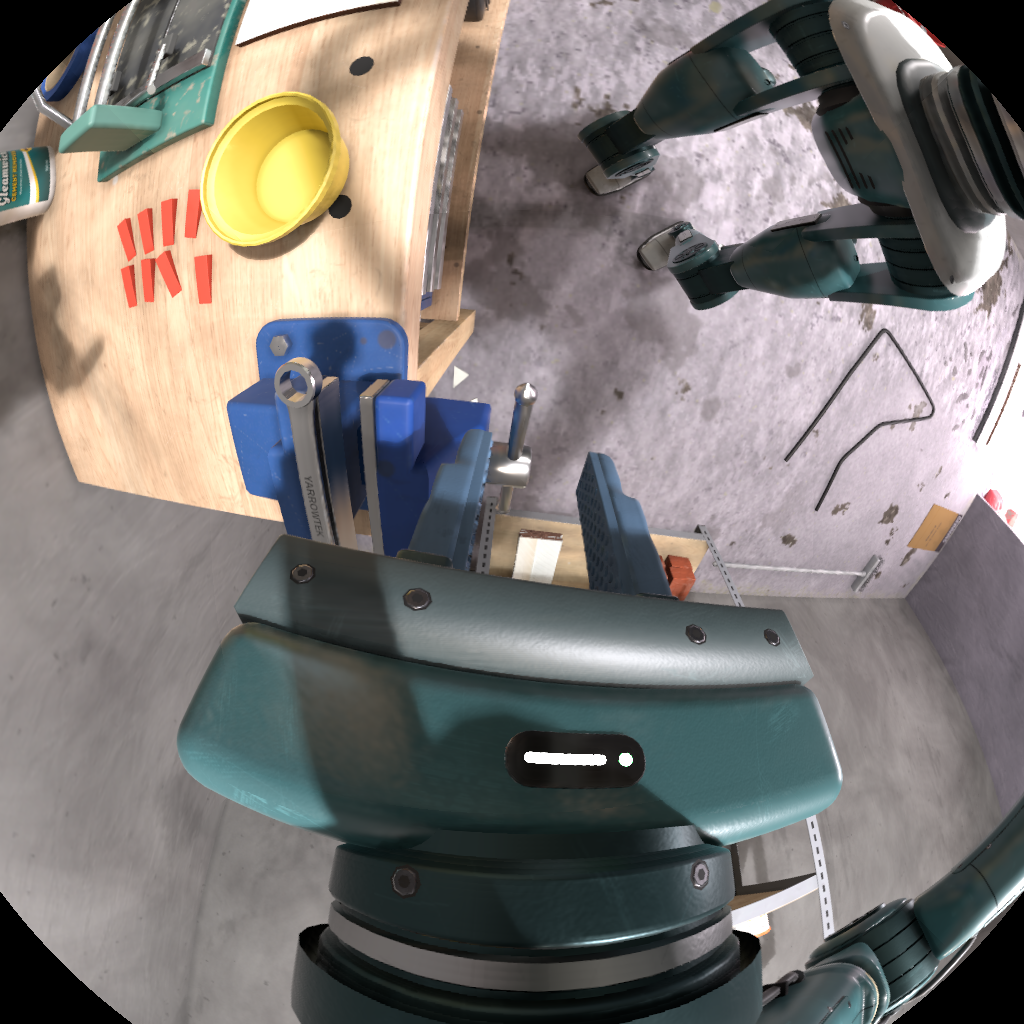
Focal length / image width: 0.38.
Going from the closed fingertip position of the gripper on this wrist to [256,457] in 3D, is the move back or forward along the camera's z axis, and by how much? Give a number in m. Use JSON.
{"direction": "forward", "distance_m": 0.080}

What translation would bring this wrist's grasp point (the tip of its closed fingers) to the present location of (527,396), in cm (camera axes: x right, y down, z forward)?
(-0.2, -3.9, 3.6)

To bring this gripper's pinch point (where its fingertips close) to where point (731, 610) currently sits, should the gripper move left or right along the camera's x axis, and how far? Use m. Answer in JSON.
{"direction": "right", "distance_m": 0.037}

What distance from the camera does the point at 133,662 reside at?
46.7 centimetres

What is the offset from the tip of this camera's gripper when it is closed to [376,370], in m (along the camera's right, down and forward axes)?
(-0.108, -0.083, 0.102)

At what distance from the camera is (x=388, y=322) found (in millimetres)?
234

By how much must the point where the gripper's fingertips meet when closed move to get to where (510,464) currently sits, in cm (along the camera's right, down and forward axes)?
(-1.1, -1.1, 9.6)

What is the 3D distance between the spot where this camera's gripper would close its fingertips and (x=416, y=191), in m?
0.212

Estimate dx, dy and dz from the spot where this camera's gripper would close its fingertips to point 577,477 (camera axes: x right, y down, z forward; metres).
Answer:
(0.223, -0.103, 1.194)

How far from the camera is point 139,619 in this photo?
501 mm

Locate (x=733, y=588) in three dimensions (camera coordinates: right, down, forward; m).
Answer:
(0.773, 0.267, 1.171)

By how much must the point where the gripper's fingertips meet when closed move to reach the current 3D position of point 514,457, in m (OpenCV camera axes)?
(-0.008, -0.015, 0.092)

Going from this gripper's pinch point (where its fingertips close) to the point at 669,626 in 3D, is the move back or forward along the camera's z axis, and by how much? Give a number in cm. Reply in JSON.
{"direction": "back", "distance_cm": 8.7}

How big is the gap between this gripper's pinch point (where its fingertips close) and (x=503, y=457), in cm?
9.8

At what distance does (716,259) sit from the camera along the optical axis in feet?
1.530

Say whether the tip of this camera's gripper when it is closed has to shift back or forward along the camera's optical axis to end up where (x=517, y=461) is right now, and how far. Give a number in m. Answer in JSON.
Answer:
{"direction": "forward", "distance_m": 0.096}

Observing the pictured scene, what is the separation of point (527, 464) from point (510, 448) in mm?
18

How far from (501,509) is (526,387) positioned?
0.150 m

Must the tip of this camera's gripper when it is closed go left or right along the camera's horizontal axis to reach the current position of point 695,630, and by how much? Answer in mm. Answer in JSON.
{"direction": "right", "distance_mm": 25}
